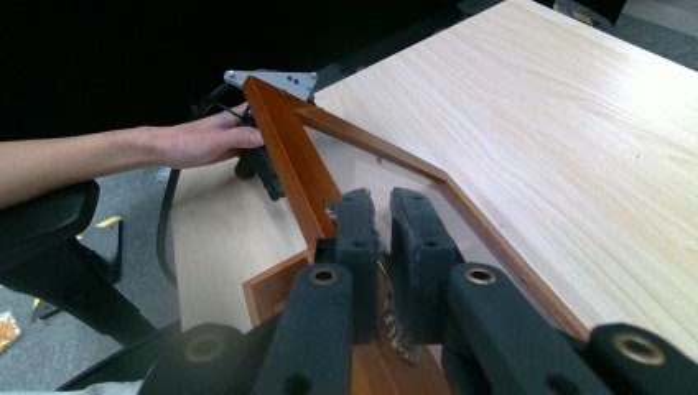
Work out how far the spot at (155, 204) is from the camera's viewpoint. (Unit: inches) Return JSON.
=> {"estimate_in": 58.7}
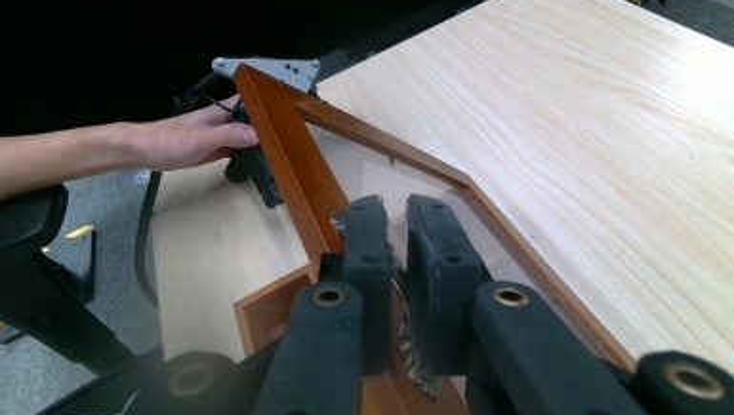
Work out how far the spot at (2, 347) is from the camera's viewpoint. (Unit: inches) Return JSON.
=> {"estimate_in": 48.7}
